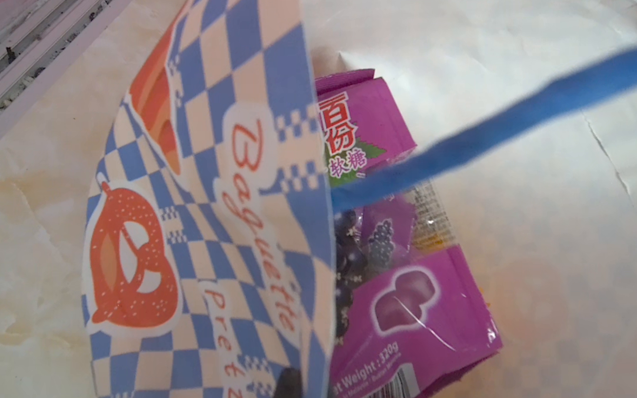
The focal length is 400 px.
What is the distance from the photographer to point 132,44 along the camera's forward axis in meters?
0.344

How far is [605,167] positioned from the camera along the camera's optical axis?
0.233 m

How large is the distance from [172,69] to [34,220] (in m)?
0.253

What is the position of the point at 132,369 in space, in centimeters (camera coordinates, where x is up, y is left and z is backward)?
(-5.9, 7.0, -15.1)

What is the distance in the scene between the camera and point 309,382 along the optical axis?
7.6 centimetres

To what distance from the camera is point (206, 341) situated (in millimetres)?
129

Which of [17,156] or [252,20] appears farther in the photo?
[17,156]

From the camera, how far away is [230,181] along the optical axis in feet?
0.283

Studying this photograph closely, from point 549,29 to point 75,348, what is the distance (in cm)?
32.6

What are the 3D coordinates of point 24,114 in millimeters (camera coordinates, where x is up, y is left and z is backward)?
(63, 232, -298)

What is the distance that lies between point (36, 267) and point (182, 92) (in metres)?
0.252

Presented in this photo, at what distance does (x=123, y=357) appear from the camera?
0.154 meters

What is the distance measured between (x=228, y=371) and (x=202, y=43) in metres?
0.090

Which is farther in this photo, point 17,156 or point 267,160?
point 17,156

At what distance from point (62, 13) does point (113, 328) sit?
0.343 metres

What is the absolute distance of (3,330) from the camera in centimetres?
25.7

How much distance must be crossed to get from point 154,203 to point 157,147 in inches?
0.96

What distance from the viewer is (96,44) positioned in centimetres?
33.0

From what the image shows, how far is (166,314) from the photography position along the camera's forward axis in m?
0.140

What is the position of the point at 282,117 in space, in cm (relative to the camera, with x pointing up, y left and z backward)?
(1.4, 0.7, -7.0)
